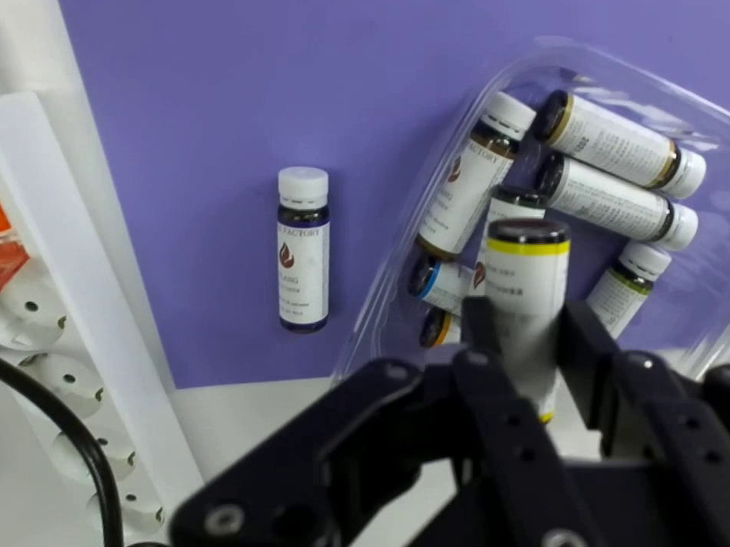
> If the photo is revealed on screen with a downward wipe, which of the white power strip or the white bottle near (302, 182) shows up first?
The white bottle.
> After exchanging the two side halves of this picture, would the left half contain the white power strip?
No.
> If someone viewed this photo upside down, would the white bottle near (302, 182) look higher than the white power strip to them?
No.
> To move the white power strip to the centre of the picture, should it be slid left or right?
Right.
